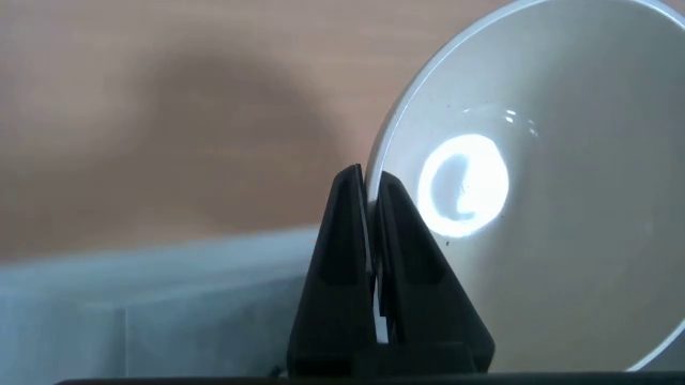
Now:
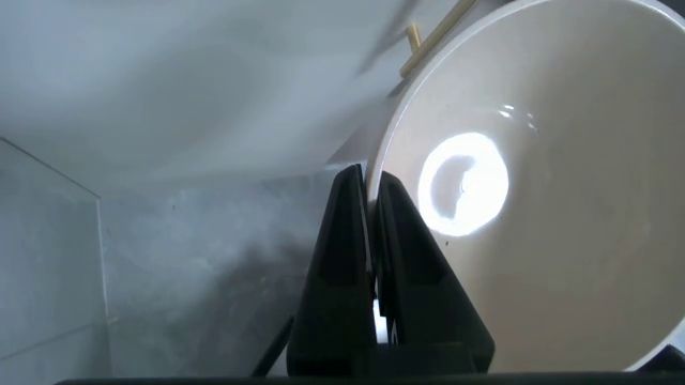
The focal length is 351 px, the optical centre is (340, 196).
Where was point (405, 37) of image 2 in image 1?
hidden
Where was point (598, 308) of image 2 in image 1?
out of view
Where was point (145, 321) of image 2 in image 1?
out of view
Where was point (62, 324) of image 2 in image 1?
out of view
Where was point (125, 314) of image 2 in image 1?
out of view
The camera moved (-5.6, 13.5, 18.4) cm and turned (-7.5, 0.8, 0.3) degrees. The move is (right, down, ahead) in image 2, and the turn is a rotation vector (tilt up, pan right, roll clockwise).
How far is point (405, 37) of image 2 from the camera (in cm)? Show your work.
Same point in image 1: hidden, so can't triangulate
Depth ≈ 28.7 cm
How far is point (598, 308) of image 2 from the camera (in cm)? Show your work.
Same point in image 1: out of view, so can't triangulate
Depth ≈ 14.7 cm
